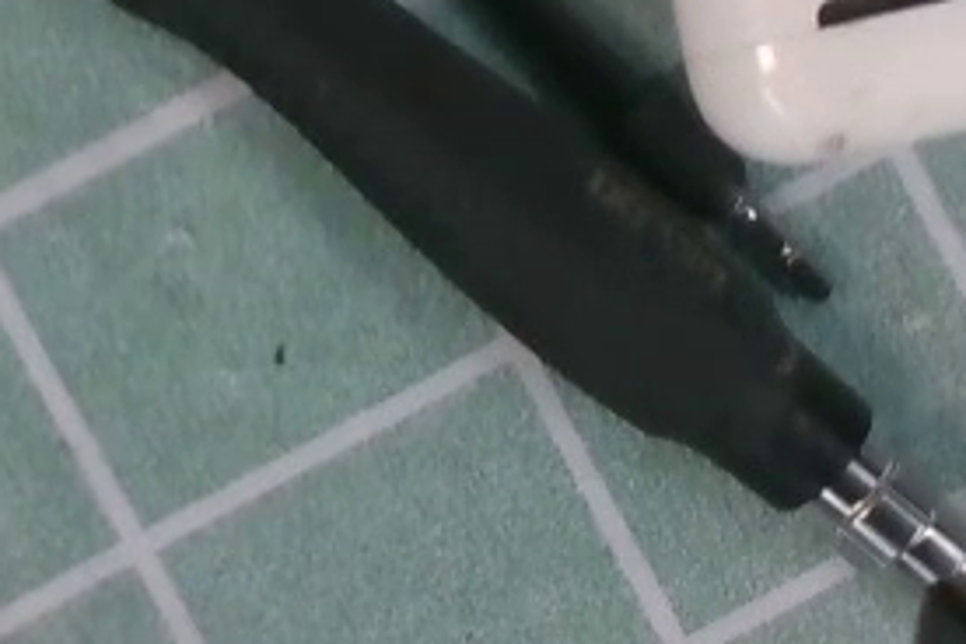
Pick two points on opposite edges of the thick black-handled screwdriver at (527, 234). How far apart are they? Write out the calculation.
Actual size ≈ 2.1 cm
Edges: (473, 299), (604, 143)
Apparent size = √((604 - 473)² + (299 - 143)²) = 204 px
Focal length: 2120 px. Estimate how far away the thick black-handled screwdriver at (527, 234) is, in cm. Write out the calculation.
Distance from the camera = focal length × actual size / apparent size = 2120 × 2.1 / 204 = 21.8 cm
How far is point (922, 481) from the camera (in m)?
0.240
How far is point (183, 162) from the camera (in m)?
0.234
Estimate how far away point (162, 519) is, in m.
0.236
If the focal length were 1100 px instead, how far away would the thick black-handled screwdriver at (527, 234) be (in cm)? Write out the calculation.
Distance from the camera = focal length × actual size / apparent size = 1100 × 2.1 / 204 = 11.3 cm
